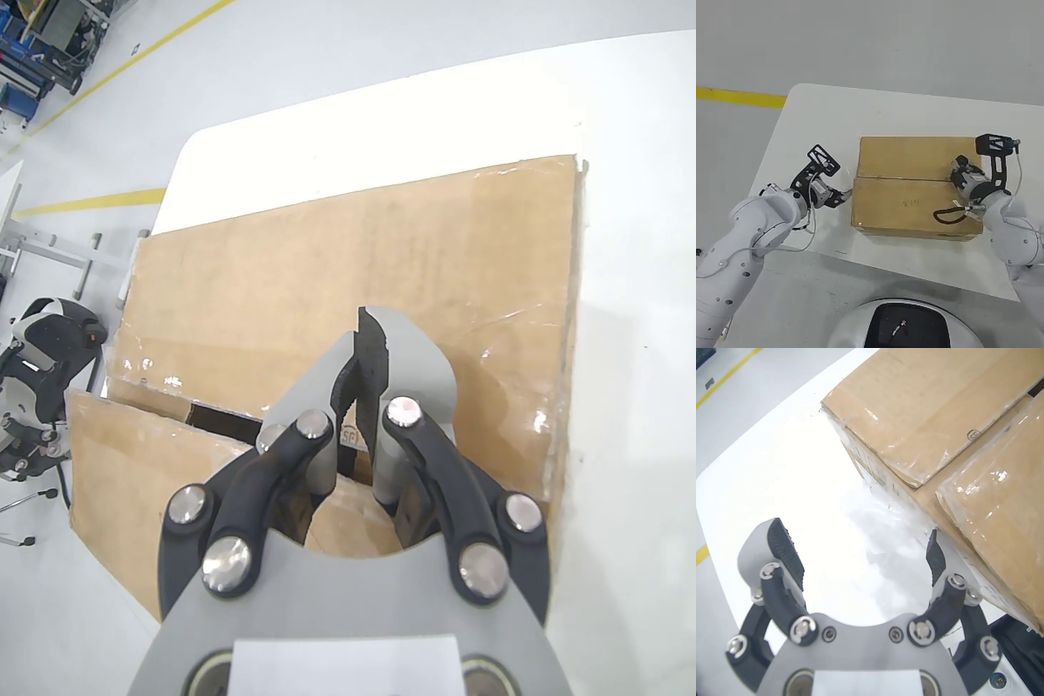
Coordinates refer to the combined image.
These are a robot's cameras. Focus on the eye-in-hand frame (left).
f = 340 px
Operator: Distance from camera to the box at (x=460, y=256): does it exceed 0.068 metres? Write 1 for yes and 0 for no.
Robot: 1
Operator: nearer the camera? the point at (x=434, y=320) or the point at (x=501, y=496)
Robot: the point at (x=501, y=496)
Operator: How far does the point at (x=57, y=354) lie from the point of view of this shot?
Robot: roughly 0.323 metres
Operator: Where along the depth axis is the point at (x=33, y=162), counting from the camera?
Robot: roughly 3.510 metres
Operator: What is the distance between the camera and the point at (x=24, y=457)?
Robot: roughly 0.260 metres
